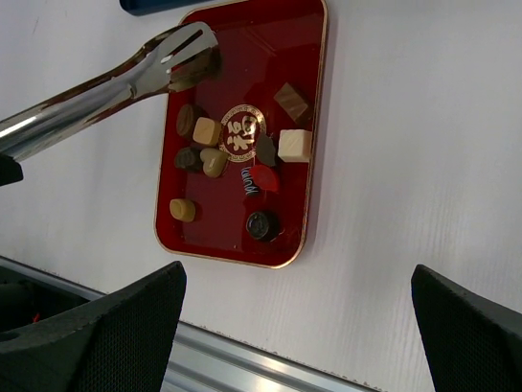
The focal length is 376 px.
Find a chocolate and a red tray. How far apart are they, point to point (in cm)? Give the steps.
Chocolate: at (294, 145), depth ≈ 31.5 cm
Red tray: at (283, 48), depth ≈ 34.1 cm
Difference in the image plane ≈ 9.6 cm
Depth difference = 34.1 - 31.5 = 2.6 cm
Straight-line distance = sqrt(difference in the image plane^2 + depth difference^2) = sqrt(9.6^2 + 2.6^2) = 9.9 cm
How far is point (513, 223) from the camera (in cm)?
25.8
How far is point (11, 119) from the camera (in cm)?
24.0
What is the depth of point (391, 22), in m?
0.301
